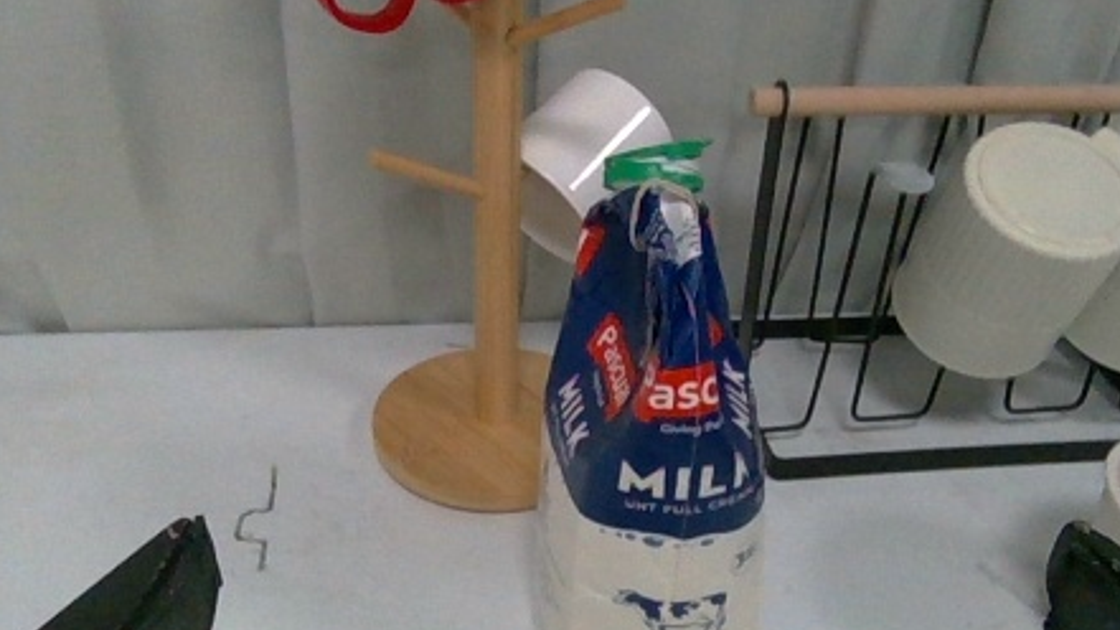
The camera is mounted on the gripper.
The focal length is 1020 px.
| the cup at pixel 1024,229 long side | 0.119 m |
